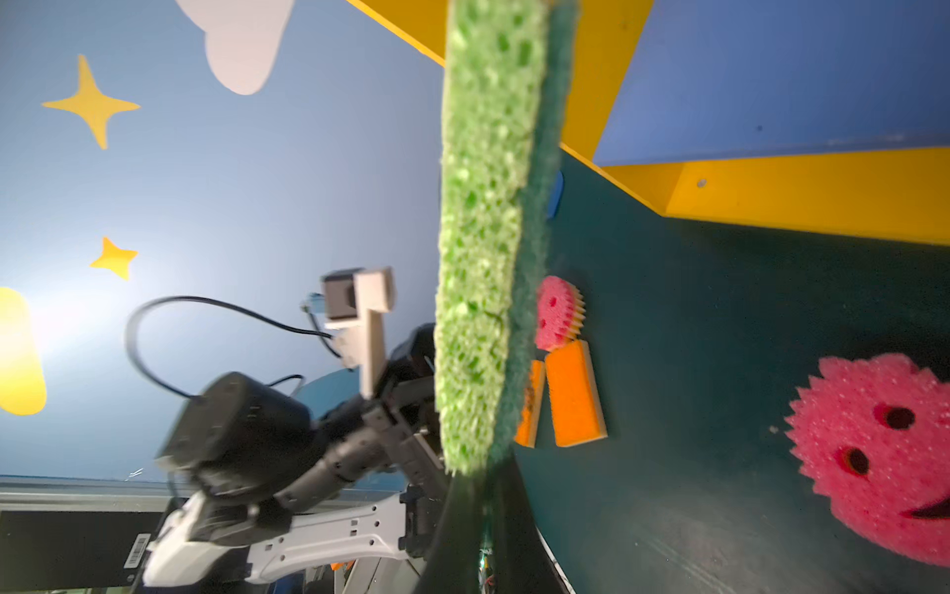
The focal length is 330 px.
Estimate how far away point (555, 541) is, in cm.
41.9
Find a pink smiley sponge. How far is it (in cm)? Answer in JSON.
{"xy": [559, 295], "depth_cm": 49.1}
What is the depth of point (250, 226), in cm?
58.3
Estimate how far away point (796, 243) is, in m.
0.298
